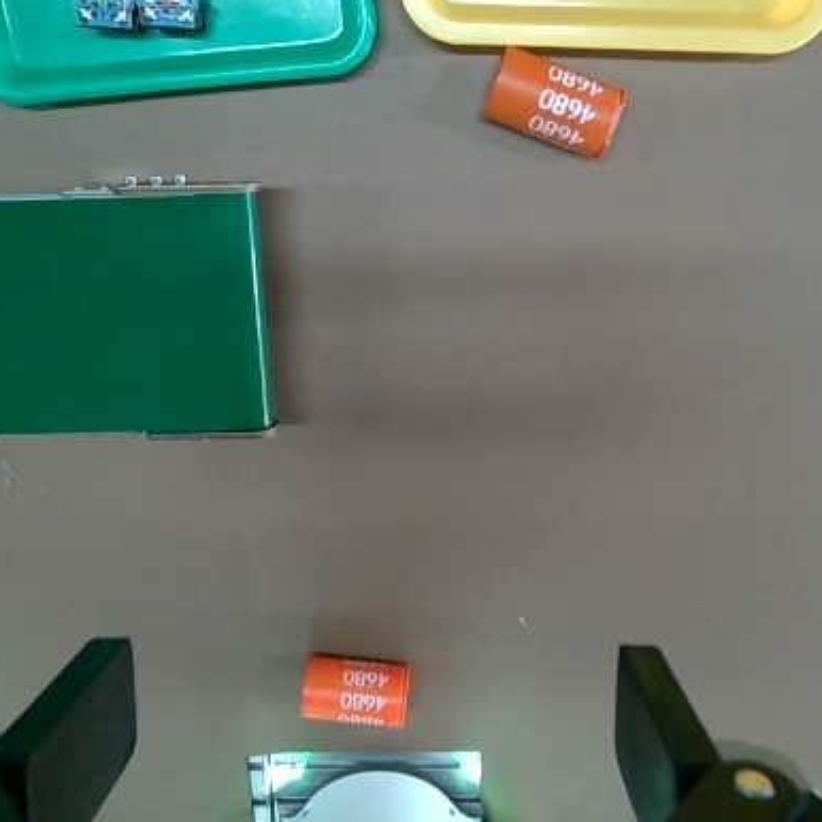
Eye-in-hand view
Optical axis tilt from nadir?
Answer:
21°
